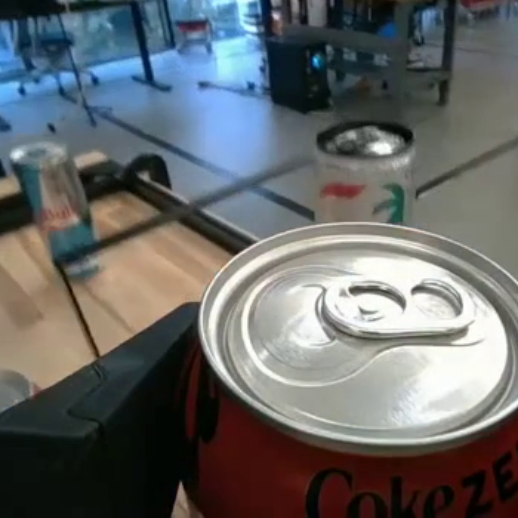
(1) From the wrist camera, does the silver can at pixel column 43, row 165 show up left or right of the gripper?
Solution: Left.
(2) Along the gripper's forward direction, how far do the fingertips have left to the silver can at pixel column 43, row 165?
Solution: The silver can at pixel column 43, row 165: 34.7 cm.
